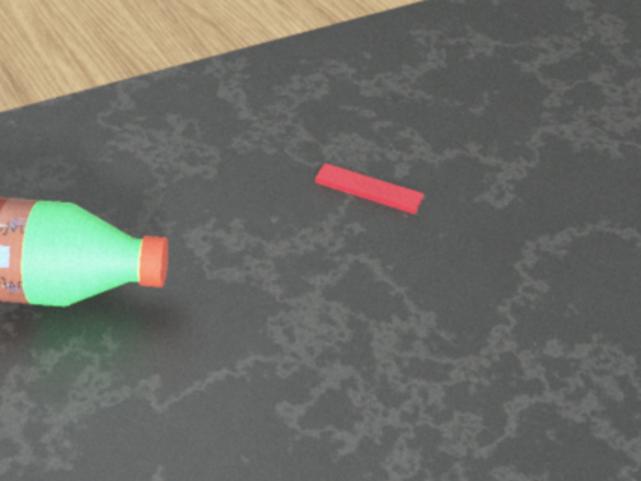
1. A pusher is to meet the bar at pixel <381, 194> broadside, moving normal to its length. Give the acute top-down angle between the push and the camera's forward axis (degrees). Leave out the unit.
21
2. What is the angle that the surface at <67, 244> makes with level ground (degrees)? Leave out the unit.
40
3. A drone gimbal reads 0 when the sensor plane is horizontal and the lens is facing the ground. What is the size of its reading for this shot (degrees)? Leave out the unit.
46
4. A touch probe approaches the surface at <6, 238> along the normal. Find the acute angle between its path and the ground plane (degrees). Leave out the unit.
58
